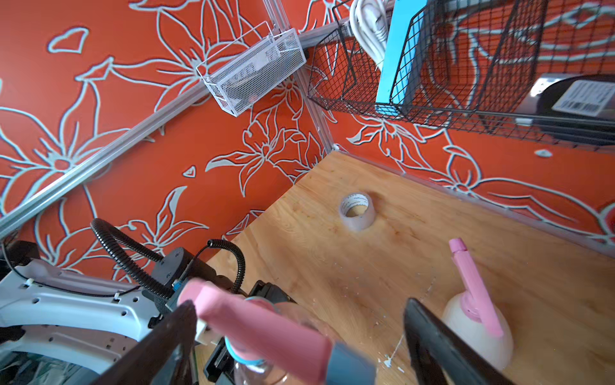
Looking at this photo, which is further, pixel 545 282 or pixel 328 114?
pixel 328 114

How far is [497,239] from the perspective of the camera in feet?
1.382

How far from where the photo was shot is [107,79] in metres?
0.523

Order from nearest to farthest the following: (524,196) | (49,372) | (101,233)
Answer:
(101,233) → (524,196) → (49,372)

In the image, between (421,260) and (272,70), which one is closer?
(421,260)

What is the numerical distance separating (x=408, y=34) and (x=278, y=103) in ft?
1.753

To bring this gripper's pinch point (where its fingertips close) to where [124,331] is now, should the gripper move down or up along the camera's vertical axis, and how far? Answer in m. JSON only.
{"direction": "down", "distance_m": 0.164}

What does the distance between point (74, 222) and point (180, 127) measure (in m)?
0.366

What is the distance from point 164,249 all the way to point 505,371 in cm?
86.2

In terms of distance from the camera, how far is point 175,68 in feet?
1.912

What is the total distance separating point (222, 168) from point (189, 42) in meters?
0.344

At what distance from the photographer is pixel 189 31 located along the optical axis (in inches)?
22.61

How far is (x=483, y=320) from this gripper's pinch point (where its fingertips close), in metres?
0.241

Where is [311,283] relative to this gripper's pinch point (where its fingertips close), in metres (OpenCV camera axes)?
(0.025, 0.170, 0.436)

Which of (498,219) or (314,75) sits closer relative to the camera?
(498,219)

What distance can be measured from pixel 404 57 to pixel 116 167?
0.719 meters

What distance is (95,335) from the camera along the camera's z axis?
0.365 m

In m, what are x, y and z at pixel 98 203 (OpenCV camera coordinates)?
(-0.558, 0.042, 0.593)

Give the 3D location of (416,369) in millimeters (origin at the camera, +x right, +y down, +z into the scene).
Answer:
(45, 66, 84)

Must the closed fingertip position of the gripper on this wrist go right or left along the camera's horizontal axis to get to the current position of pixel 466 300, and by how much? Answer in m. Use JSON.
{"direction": "right", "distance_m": 0.196}

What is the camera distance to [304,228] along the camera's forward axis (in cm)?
66.6

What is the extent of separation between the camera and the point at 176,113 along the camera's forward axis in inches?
23.53

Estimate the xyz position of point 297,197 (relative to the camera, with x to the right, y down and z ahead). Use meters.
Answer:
(-0.012, 0.033, 0.781)

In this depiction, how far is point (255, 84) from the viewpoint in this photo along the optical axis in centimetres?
56.1

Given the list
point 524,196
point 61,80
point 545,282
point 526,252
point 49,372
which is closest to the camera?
point 545,282

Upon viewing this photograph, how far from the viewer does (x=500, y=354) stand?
27.0 centimetres

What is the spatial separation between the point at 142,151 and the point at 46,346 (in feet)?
1.408
